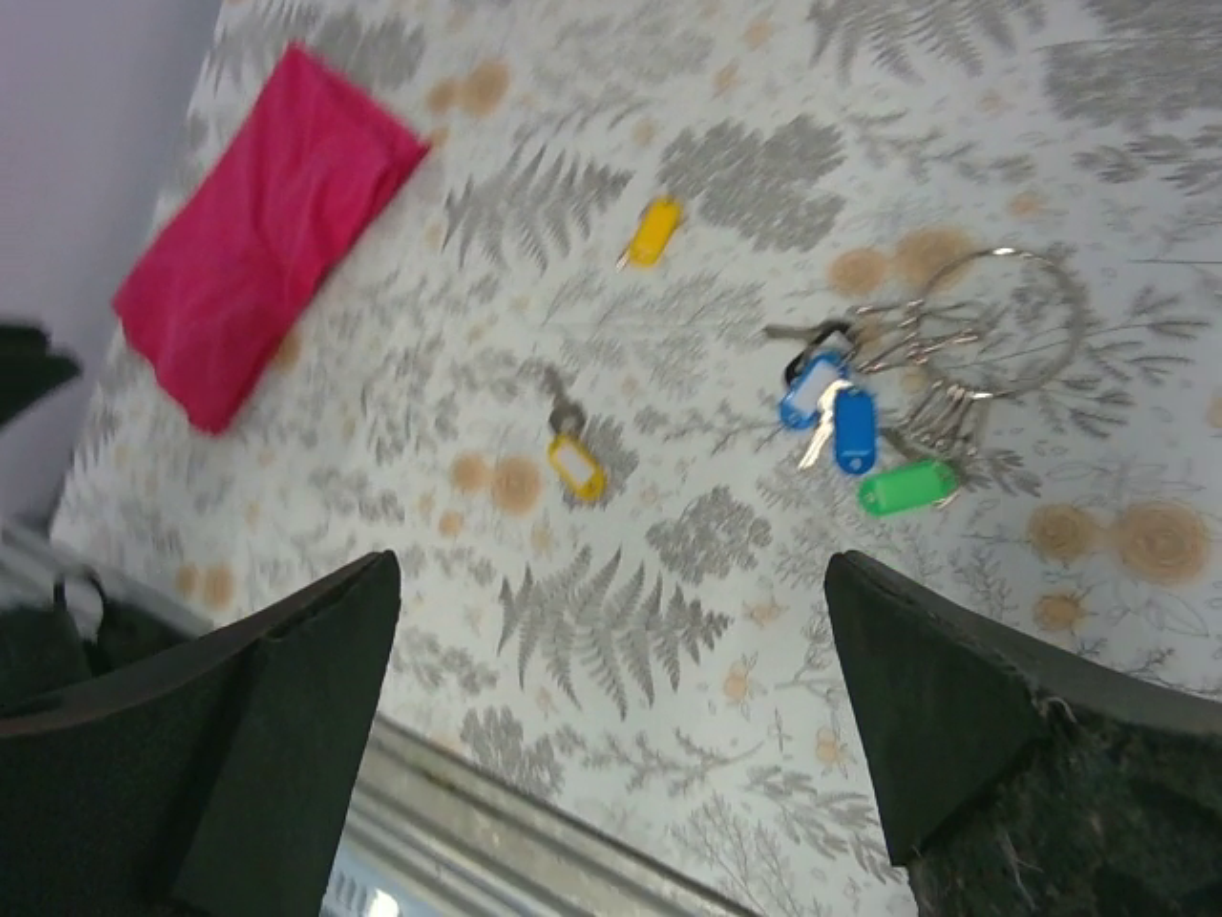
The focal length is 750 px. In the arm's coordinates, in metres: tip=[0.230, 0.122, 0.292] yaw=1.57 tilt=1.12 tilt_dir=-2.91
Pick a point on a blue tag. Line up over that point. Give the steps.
Blue tag: at (854, 434)
Going straight down, the gripper lands at: (844, 594)
Gap right in the picture: about 0.011 m
Gap up in the picture: about 0.086 m
Picture right, in the arm's axes = (cos(yaw), sin(yaw)) = (cos(1.57), sin(1.57)) = (0.001, 1.000)
Picture up, in the arm's axes = (-sin(yaw), cos(yaw)) = (-1.000, 0.001)
Move = gap right * picture right + gap up * picture up = 0.011 * (0.001, 1.000) + 0.086 * (-1.000, 0.001) = (-0.086, 0.011) m
New position = tip + move = (0.230, 0.122) + (-0.086, 0.011) = (0.144, 0.133) m
Distance to move = sqrt((-0.086)^2 + 0.011^2) = 0.087 m
Lined up already (within 0.02 m)? 0.087 >= 0.02, so no
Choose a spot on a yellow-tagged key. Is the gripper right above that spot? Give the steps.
Yellow-tagged key: at (579, 469)
Going straight down, the gripper lands at: (844, 594)
Gap right in the picture: about -0.160 m
Gap up in the picture: about 0.081 m
Picture right, in the arm's axes = (cos(yaw), sin(yaw)) = (cos(1.57), sin(1.57)) = (0.001, 1.000)
Picture up, in the arm's axes = (-sin(yaw), cos(yaw)) = (-1.000, 0.001)
Move = gap right * picture right + gap up * picture up = -0.160 * (0.001, 1.000) + 0.081 * (-1.000, 0.001) = (-0.081, -0.160) m
New position = tip + move = (0.230, 0.122) + (-0.081, -0.160) = (0.149, -0.038) m
Distance to move = sqrt((-0.081)^2 + (-0.160)^2) = 0.179 m
Lined up (within 0.02 m)? 0.179 >= 0.02, so no
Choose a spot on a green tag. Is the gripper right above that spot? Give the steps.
Green tag: at (927, 482)
Going straight down, the gripper lands at: (844, 594)
Gap right in the picture: about 0.046 m
Gap up in the picture: about 0.057 m
Picture right, in the arm's axes = (cos(yaw), sin(yaw)) = (cos(1.57), sin(1.57)) = (0.001, 1.000)
Picture up, in the arm's axes = (-sin(yaw), cos(yaw)) = (-1.000, 0.001)
Move = gap right * picture right + gap up * picture up = 0.046 * (0.001, 1.000) + 0.057 * (-1.000, 0.001) = (-0.057, 0.046) m
New position = tip + move = (0.230, 0.122) + (-0.057, 0.046) = (0.173, 0.168) m
Distance to move = sqrt((-0.057)^2 + 0.046^2) = 0.073 m
Lined up (within 0.02 m)? 0.073 >= 0.02, so no
